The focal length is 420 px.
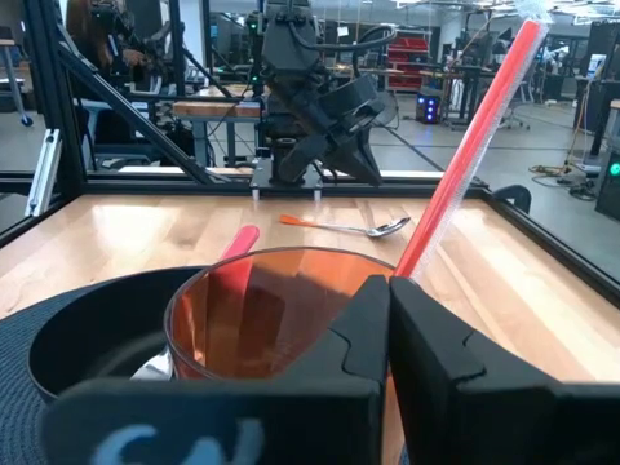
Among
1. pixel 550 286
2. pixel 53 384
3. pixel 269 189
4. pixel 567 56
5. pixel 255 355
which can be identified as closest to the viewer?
pixel 255 355

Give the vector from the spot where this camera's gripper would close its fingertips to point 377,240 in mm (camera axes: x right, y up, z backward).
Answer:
(87, 5, -544)

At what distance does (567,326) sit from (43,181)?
32.24 inches

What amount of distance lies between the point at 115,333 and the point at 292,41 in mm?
356

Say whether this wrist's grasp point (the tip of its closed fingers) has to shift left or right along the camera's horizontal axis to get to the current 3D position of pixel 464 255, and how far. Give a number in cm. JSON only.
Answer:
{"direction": "right", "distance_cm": 20.6}

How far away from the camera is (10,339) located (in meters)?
0.401

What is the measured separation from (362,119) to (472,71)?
495.1 centimetres

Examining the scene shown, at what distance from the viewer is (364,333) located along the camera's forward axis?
0.238 ft

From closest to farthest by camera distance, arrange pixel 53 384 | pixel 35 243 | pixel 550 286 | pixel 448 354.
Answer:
pixel 448 354 → pixel 53 384 → pixel 550 286 → pixel 35 243

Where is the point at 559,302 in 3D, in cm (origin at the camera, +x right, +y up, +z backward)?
(29.7, -8.4, -47.1)

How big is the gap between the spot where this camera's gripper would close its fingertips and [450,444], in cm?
5.0

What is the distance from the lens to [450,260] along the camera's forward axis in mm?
580

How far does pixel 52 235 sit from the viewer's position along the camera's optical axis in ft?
2.135

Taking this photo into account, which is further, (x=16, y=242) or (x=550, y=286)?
(x=16, y=242)

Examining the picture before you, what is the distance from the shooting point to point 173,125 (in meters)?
2.289

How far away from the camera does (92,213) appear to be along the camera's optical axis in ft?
2.424

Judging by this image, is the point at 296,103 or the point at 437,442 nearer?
the point at 437,442

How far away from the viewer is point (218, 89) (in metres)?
2.422

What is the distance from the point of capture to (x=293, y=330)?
197mm

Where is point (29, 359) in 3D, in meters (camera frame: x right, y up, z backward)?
(-0.178, -0.081, -0.280)

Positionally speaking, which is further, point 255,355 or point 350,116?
point 350,116

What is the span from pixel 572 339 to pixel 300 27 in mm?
451

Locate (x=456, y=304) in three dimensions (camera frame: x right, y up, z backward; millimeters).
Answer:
(171, -83, -474)

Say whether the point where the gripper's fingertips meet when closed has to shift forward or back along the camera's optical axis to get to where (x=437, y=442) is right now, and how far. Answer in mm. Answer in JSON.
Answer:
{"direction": "back", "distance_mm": 42}

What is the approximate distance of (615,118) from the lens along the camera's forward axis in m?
3.369

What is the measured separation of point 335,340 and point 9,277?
0.588 meters

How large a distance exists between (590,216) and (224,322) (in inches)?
140.57
